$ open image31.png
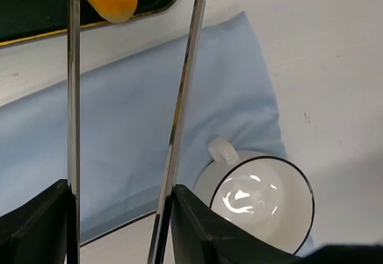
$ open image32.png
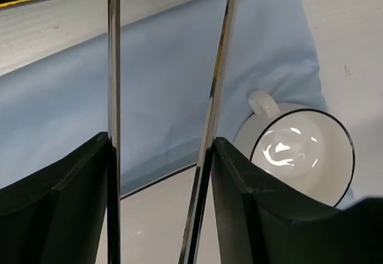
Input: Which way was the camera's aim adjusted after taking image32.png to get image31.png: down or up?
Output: Up.
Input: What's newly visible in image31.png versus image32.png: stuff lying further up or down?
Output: Up.
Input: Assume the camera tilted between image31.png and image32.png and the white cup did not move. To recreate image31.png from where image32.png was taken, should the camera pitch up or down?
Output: Up.
